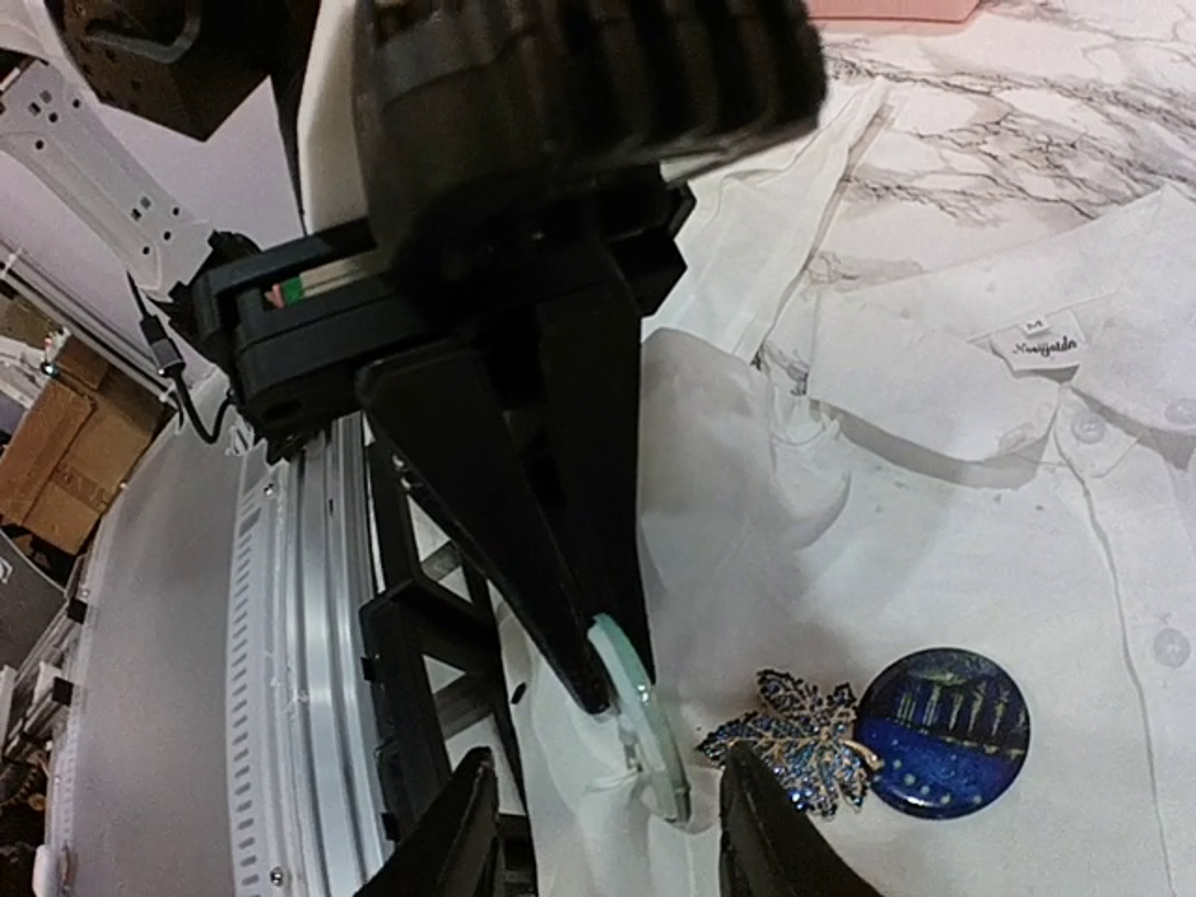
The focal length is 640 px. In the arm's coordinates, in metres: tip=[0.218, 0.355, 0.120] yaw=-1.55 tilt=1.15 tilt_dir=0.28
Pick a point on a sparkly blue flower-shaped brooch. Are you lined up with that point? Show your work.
Sparkly blue flower-shaped brooch: at (798, 733)
Spot straight below the gripper: (646, 781)
Offset right in the image ≈ 0.015 m
Offset up in the image ≈ 0.014 m
Image right, in the arm's axes = (cos(yaw), sin(yaw)) = (cos(-1.55), sin(-1.55)) = (0.021, -1.000)
Image up, in the arm's axes = (-sin(yaw), cos(yaw)) = (1.000, 0.021)
Move = offset right × image right + offset up × image up = 0.015 × (0.021, -1.000) + 0.014 × (1.000, 0.021) = (0.014, -0.015) m
Target = tip + move = (0.218, 0.355) + (0.014, -0.015) = (0.232, 0.340) m
Length of the move = √(0.014² + (-0.015)²) = 0.021 m
Lined up (within 0.02 m)? 0.021 ≥ 0.02, so no
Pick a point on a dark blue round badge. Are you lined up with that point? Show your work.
Dark blue round badge: at (944, 718)
Spot straight below the gripper: (646, 781)
Offset right in the image ≈ 0.051 m
Offset up in the image ≈ 0.010 m
Image right, in the arm's axes = (cos(yaw), sin(yaw)) = (cos(-1.55), sin(-1.55)) = (0.021, -1.000)
Image up, in the arm's axes = (-sin(yaw), cos(yaw)) = (1.000, 0.021)
Move = offset right × image right + offset up × image up = 0.051 × (0.021, -1.000) + 0.010 × (1.000, 0.021) = (0.011, -0.051) m
Target = tip + move = (0.218, 0.355) + (0.011, -0.051) = (0.229, 0.304) m
Length of the move = √(0.011² + (-0.051)²) = 0.052 m
Lined up (within 0.02 m)? 0.052 ≥ 0.02, so no
